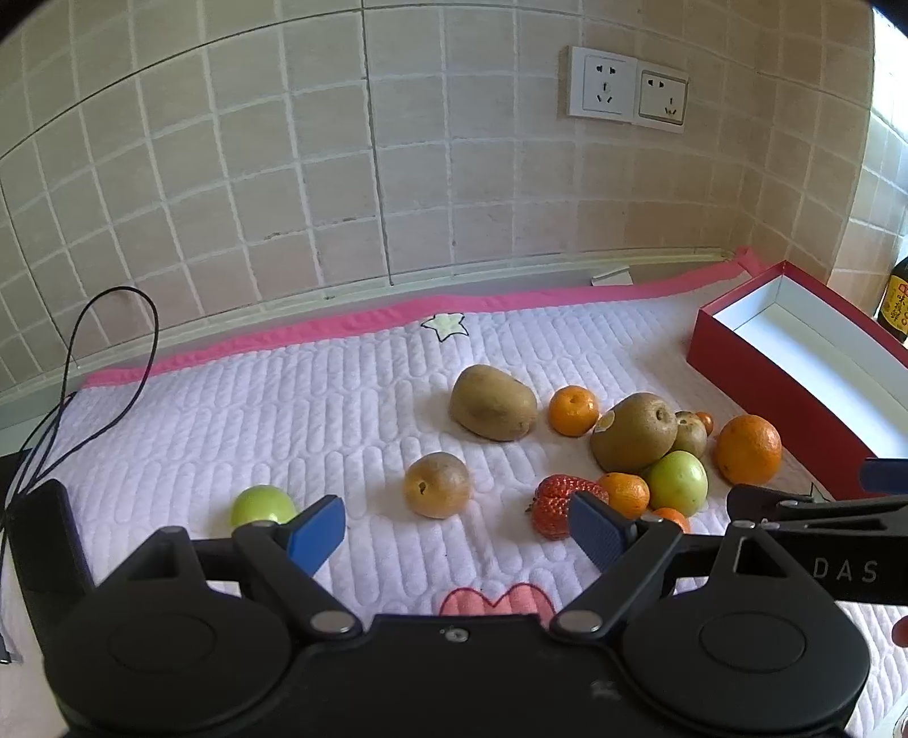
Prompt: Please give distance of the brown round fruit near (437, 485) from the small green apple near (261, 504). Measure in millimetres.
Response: 118

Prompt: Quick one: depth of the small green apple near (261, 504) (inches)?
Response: 9.9

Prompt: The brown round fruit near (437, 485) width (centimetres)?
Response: 4.7

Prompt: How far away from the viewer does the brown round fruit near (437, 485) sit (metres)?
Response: 0.266

